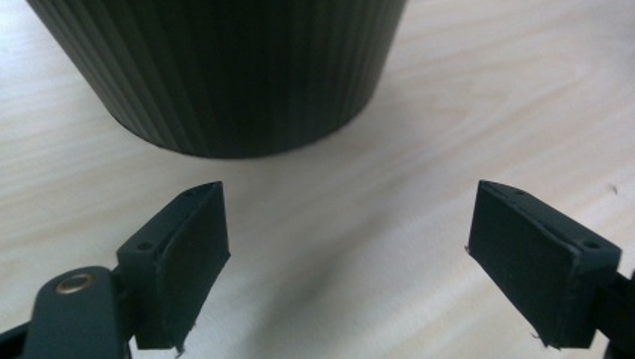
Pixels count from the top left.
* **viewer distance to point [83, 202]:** 162 mm
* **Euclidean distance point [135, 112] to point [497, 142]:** 212 mm
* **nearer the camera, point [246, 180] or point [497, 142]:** Point [246, 180]
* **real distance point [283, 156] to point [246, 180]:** 26 mm
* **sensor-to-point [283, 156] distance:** 188 mm
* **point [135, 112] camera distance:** 161 mm
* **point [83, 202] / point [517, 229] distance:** 186 mm
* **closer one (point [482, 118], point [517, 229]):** Point [517, 229]
